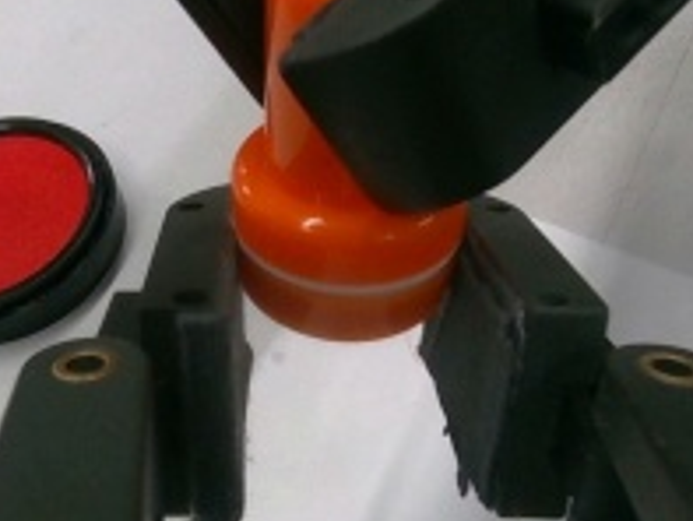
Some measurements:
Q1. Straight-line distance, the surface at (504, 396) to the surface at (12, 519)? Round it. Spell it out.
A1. five centimetres

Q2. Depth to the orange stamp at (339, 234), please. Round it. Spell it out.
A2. eight centimetres

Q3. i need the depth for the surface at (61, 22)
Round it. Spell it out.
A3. twenty-six centimetres

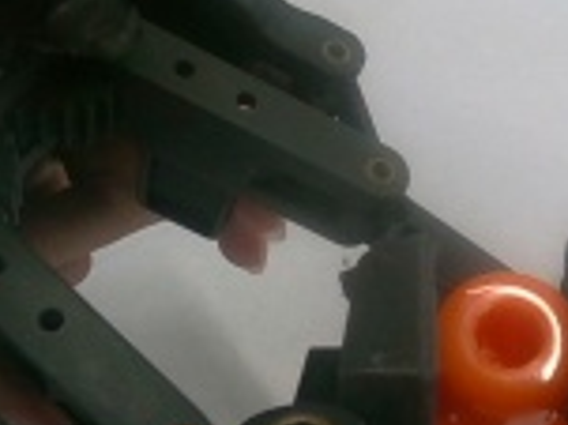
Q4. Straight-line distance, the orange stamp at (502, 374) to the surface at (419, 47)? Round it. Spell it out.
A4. twenty-nine centimetres

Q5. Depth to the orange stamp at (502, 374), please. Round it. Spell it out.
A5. eight centimetres

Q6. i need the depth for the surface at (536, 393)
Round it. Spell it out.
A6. eight centimetres

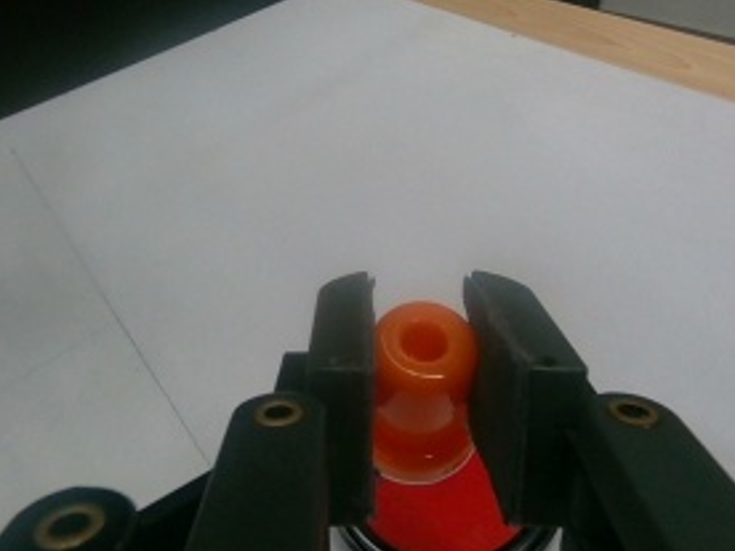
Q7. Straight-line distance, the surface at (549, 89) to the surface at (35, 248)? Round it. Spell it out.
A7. twenty-nine centimetres

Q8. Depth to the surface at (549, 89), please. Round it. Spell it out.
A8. thirty-three centimetres

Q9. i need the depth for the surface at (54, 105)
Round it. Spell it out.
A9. forty centimetres

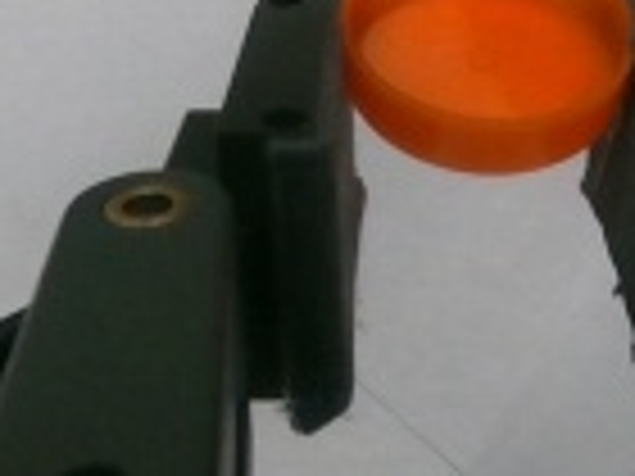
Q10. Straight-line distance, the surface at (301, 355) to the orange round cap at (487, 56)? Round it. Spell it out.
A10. four centimetres

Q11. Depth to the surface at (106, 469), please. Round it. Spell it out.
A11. six centimetres

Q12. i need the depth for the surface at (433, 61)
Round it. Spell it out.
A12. eleven centimetres

